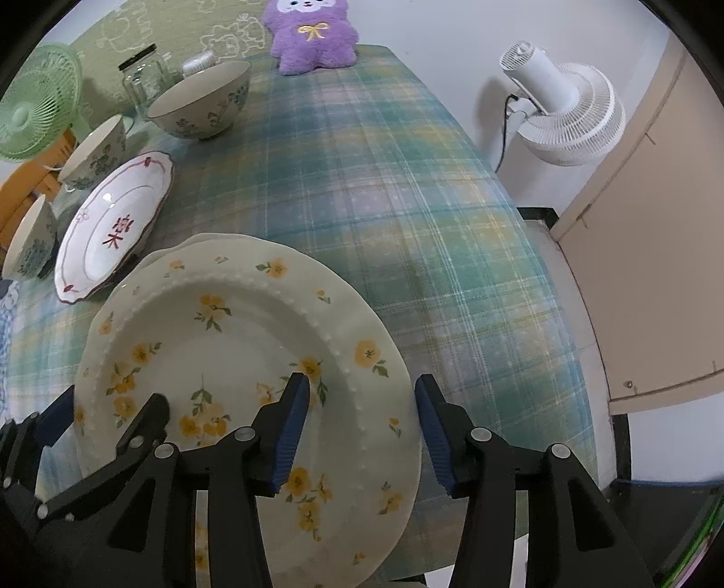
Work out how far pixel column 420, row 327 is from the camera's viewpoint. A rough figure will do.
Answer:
17 centimeters
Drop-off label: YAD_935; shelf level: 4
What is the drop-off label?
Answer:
YAD_935
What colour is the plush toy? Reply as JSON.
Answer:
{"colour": "purple"}
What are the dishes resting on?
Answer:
A table with a plaid cloth
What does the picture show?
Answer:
Black grippers reach toward stacked plates with yellow flowers on a cloth-covered table, with bowls, a plush toy and fans further back.
